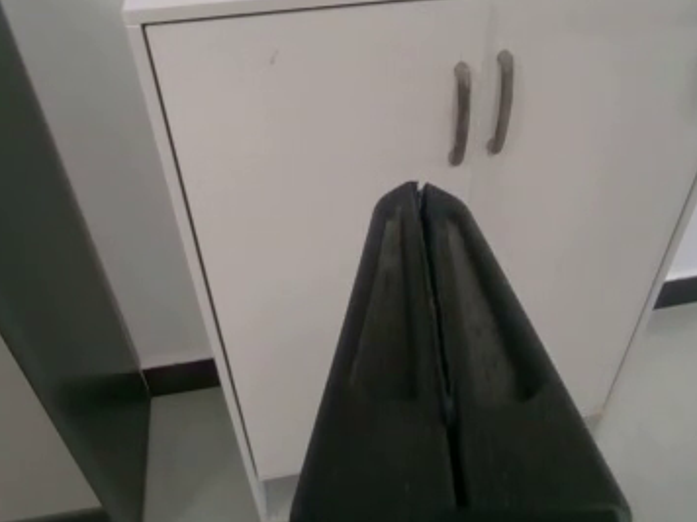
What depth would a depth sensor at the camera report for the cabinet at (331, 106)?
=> I'd say 50.2 centimeters.
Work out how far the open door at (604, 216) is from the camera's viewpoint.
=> No open door in view, so I can't say.
